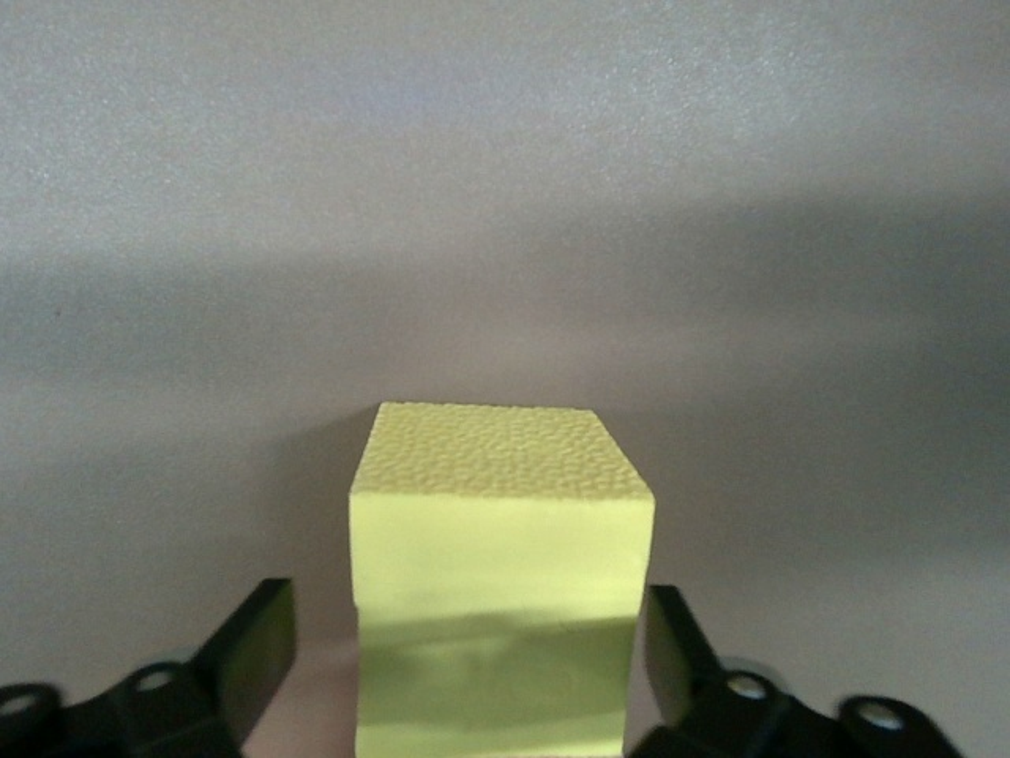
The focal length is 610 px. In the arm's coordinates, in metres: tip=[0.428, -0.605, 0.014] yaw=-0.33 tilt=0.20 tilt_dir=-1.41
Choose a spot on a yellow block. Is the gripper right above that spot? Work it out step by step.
Yellow block: at (497, 592)
Where the gripper would land: (471, 617)
Error right in the picture: about 0.005 m
Error up in the picture: about 0.034 m
Picture right, in the arm's axes = (cos(yaw), sin(yaw)) = (cos(-0.33), sin(-0.33)) = (0.946, -0.324)
Picture up, in the arm's axes = (-sin(yaw), cos(yaw)) = (0.324, 0.946)
Move = error right * picture right + error up * picture up = 0.005 * (0.946, -0.324) + 0.034 * (0.324, 0.946) = (0.016, 0.031) m
New position = tip + move = (0.428, -0.605) + (0.016, 0.031) = (0.444, -0.574) m
Length of the move = sqrt(0.016^2 + 0.031^2) = 0.035 m
Lined up (within 0.02 m)? 0.035 >= 0.02, so no
